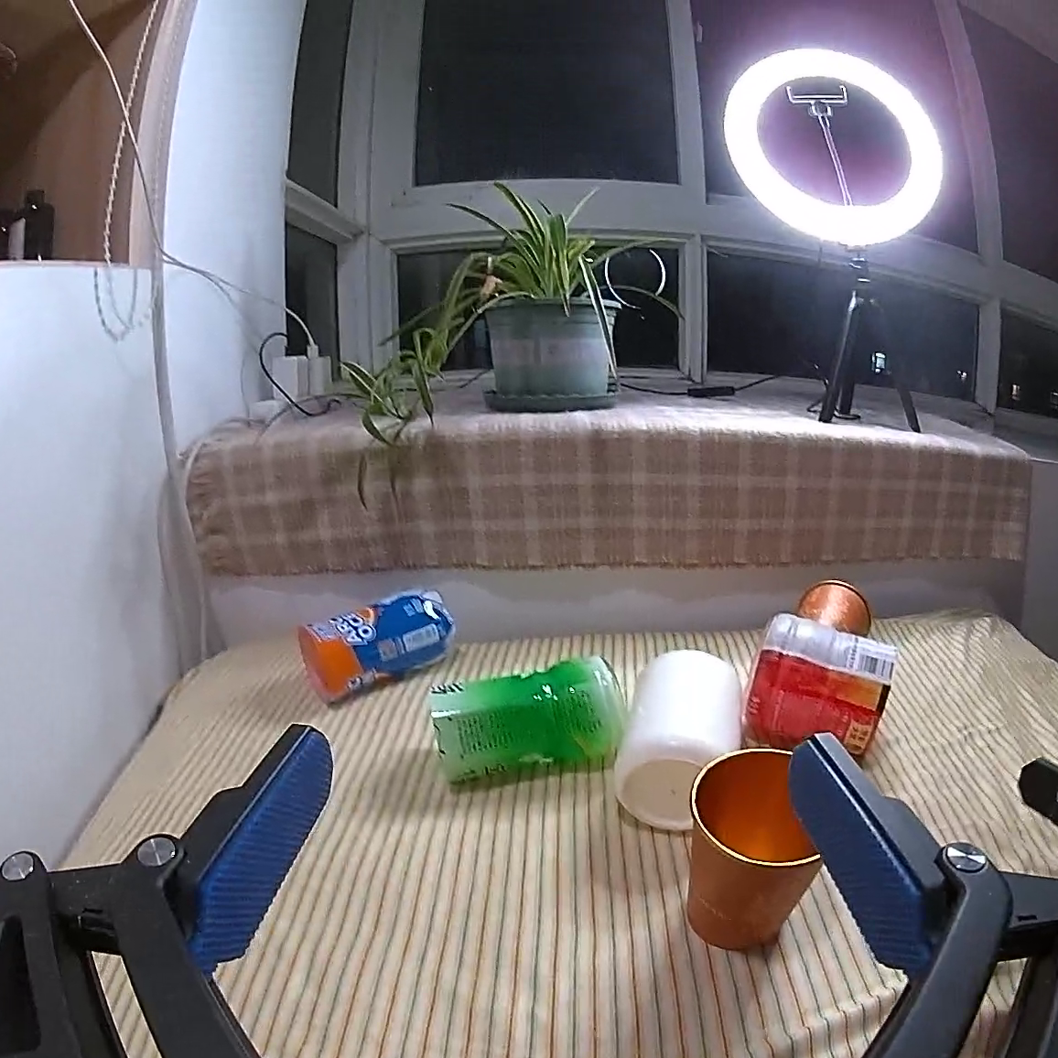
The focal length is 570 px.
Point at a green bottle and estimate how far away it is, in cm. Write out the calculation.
Pixel: (525, 719)
Edges: (433, 734), (625, 705)
Size in the image = √((625 - 433)² + (734 - 705)²) = 194 px
Real size ≈ 11.8 cm
Distance from the camera = focal length · real size / size in the image = 570 · 11.8 / 194 = 34.7 cm
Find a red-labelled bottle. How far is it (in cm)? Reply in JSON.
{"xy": [823, 685], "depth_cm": 32.7}
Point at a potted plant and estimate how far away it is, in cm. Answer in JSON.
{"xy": [547, 350], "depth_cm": 53.0}
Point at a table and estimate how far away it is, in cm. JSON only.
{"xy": [460, 957], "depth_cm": 22.3}
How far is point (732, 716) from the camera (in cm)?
31.1
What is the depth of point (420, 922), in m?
0.243
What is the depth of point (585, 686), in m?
0.339
